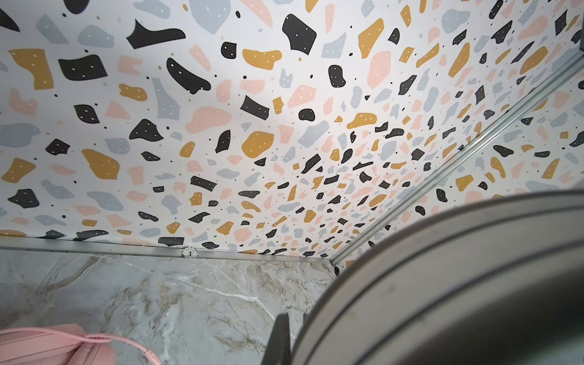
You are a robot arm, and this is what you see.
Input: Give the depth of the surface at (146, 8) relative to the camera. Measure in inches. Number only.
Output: 10.9
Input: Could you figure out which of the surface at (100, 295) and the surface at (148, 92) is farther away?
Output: surface at (100, 295)
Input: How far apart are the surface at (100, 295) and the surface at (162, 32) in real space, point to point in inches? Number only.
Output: 16.7
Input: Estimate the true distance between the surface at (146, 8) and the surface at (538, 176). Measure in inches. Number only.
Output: 36.7
